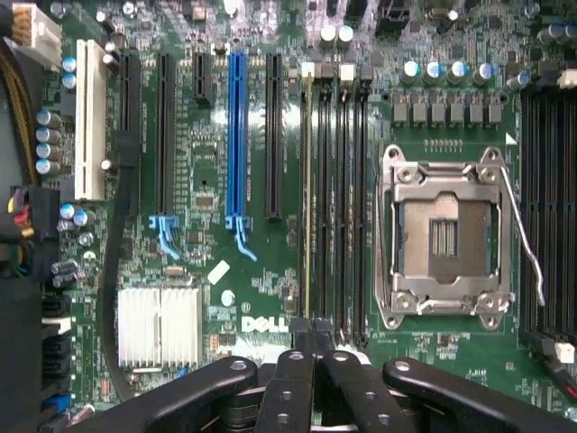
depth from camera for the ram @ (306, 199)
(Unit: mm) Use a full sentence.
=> The depth of the ram @ (306, 199) is 198 mm.
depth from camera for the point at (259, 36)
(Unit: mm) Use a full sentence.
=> The depth of the point at (259, 36) is 202 mm.
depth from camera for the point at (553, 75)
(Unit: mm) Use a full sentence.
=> The depth of the point at (553, 75) is 183 mm.
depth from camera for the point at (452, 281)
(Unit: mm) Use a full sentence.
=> The depth of the point at (452, 281) is 196 mm.
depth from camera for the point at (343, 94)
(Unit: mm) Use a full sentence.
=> The depth of the point at (343, 94) is 195 mm.
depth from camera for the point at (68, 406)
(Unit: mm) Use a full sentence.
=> The depth of the point at (68, 406) is 203 mm.
